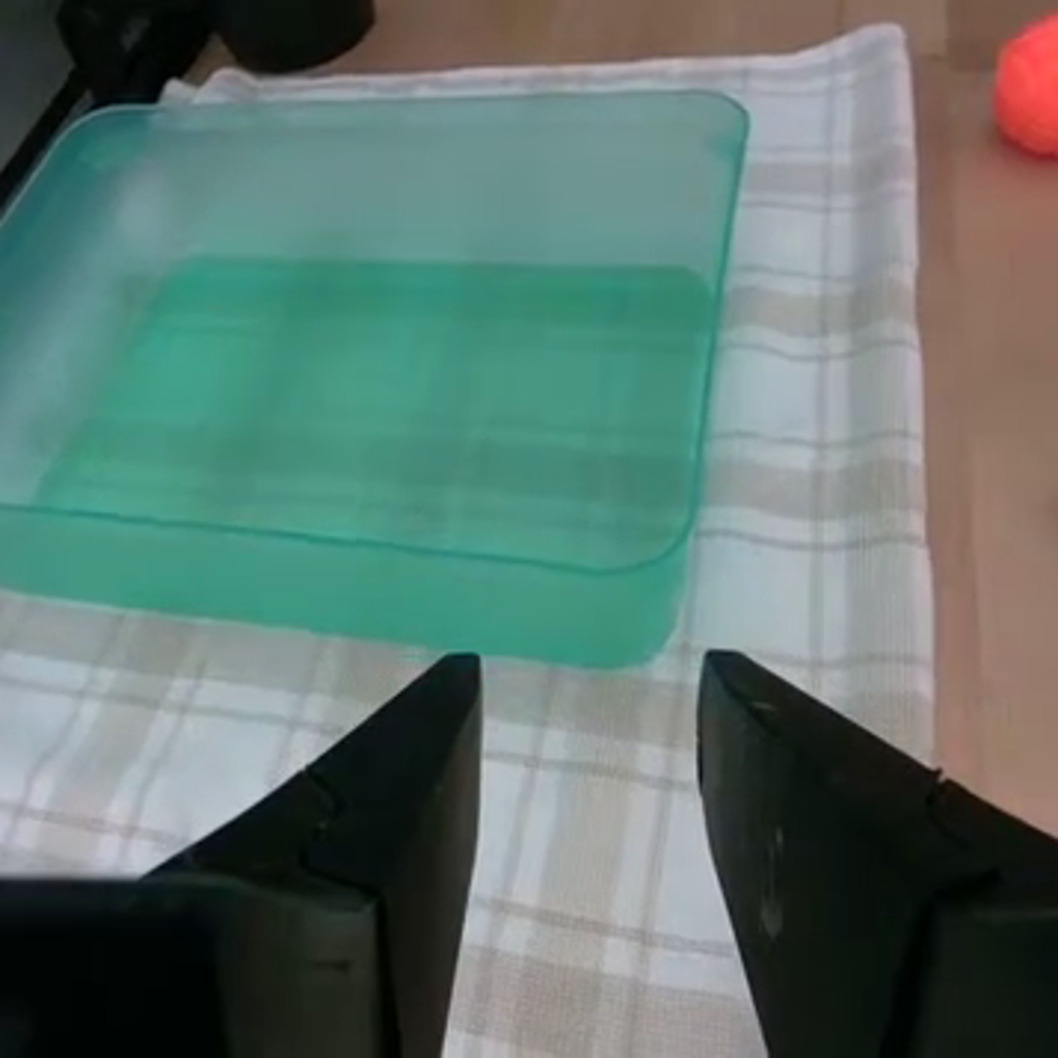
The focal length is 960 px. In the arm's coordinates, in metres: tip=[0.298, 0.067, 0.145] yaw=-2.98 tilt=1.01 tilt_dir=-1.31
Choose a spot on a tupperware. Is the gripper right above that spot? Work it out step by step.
Tupperware: pixel (351, 377)
Going straight down, the gripper lands at: (652, 992)
Offset right in the image ≈ -0.092 m
Offset up in the image ≈ 0.211 m
Image right, in the arm's axes = (cos(yaw), sin(yaw)) = (cos(-2.98), sin(-2.98)) = (-0.987, -0.161)
Image up, in the arm's axes = (-sin(yaw), cos(yaw)) = (0.161, -0.987)
Move = offset right * image right + offset up * image up = -0.092 * (-0.987, -0.161) + 0.211 * (0.161, -0.987) = (0.125, -0.193) m
New position = tip + move = (0.298, 0.067) + (0.125, -0.193) = (0.423, -0.126) m
Distance to move = sqrt(0.125^2 + (-0.193)^2) = 0.230 m
Lined up (within 0.02 m)? 0.230 >= 0.02, so no
